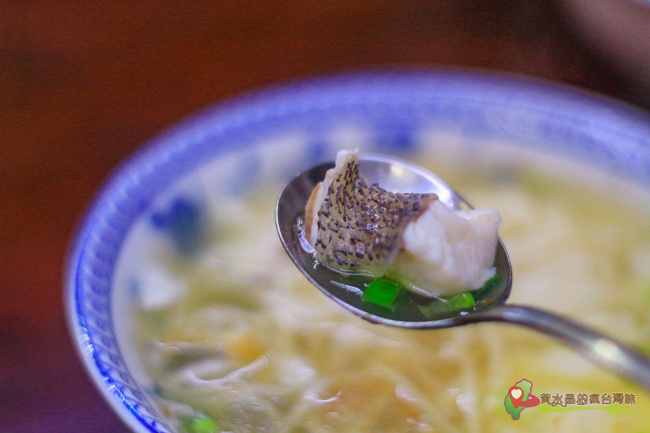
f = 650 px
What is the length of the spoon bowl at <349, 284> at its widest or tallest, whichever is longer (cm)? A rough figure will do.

6

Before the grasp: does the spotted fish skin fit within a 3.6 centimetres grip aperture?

Yes

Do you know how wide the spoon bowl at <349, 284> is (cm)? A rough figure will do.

4

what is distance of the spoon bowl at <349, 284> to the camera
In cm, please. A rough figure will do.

16

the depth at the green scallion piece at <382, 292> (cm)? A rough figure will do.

15

